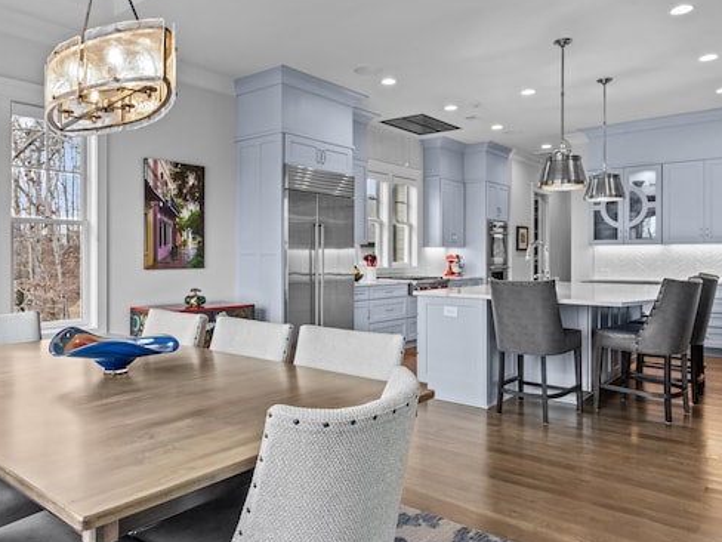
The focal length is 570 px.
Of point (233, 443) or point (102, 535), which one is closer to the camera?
point (102, 535)

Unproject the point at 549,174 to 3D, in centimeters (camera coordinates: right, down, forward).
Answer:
(149, -77, 464)

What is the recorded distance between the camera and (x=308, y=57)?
15.6 ft

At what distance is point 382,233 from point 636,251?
10.8 ft

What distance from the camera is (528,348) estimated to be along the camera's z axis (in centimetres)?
388

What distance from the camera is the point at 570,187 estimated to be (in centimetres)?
462

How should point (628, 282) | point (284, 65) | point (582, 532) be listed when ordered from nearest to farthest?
1. point (582, 532)
2. point (284, 65)
3. point (628, 282)

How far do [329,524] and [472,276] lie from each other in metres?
7.61

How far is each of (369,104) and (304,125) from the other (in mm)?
1253

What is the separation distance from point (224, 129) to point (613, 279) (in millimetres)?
5301

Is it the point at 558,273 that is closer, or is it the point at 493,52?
the point at 493,52

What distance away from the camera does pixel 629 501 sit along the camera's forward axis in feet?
8.81

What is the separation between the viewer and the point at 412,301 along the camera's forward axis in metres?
7.17

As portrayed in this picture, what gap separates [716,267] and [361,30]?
5.41m

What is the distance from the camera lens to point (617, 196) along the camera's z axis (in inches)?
199

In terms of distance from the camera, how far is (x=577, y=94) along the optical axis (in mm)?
5961

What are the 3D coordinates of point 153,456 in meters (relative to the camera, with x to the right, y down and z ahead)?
(-0.43, 0.38, 1.14)

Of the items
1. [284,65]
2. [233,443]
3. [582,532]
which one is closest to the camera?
[233,443]

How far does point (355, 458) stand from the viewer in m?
1.02

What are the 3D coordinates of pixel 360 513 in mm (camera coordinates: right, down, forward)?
(-3, 451, 1063)

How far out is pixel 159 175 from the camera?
473 cm

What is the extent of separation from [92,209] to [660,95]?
18.5ft

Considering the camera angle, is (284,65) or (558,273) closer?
(284,65)
